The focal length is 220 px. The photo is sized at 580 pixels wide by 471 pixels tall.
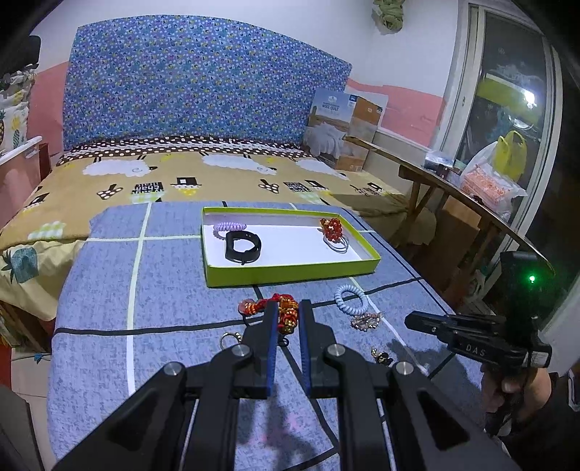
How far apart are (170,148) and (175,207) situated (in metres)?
0.807

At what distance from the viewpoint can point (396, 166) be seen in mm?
1284

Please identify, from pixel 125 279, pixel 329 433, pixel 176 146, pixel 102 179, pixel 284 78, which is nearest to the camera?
pixel 329 433

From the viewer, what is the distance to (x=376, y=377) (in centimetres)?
6.2

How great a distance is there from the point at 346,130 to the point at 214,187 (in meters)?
0.931

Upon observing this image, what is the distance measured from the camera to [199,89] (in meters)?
0.979

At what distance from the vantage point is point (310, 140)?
143.9 cm

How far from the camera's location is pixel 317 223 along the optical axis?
1.472ft

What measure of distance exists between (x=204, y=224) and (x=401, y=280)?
36.2 cm

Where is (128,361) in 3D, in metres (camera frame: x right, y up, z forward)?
(-0.147, -0.104, 0.148)

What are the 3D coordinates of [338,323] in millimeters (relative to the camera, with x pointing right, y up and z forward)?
(63, -92, 259)

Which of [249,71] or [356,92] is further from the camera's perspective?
[356,92]

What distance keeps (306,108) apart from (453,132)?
1.045 meters

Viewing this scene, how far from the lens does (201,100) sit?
1028 mm

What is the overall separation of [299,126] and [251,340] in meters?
1.654

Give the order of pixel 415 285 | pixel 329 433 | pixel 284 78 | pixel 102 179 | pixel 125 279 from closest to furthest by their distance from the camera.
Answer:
pixel 329 433
pixel 125 279
pixel 415 285
pixel 102 179
pixel 284 78

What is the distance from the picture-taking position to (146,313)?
199mm

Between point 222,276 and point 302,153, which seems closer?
point 222,276

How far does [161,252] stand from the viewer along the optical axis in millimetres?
281

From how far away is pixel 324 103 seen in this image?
1250 mm

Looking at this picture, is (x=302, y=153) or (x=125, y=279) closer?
(x=125, y=279)

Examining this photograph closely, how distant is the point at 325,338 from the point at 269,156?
1.259 metres

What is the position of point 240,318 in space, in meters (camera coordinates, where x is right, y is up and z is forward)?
(-0.051, -0.076, 0.233)
